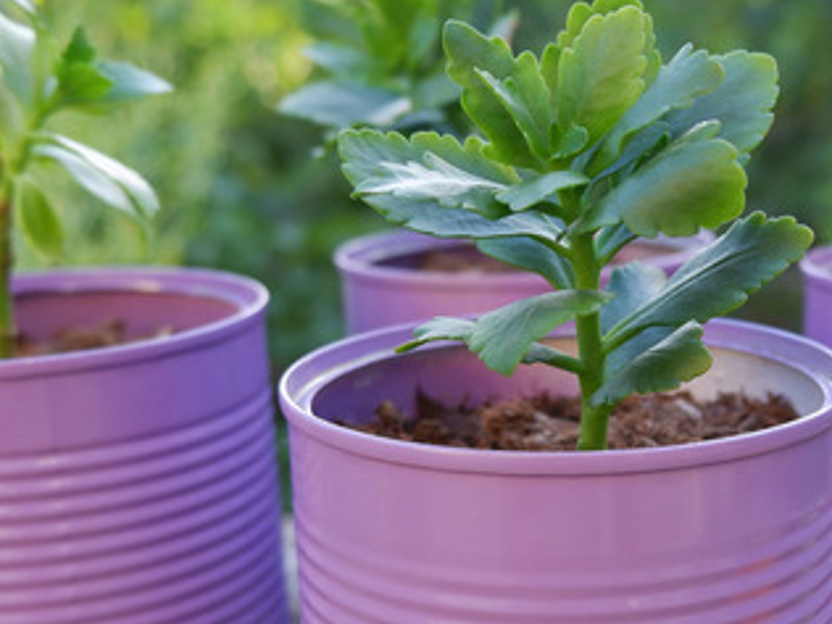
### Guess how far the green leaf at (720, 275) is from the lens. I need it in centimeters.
34.9 cm.

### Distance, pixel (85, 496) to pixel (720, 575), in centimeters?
15.0 cm.

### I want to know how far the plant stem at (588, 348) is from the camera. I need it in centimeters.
35.8 cm.

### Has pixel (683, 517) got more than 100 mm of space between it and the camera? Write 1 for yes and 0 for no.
1

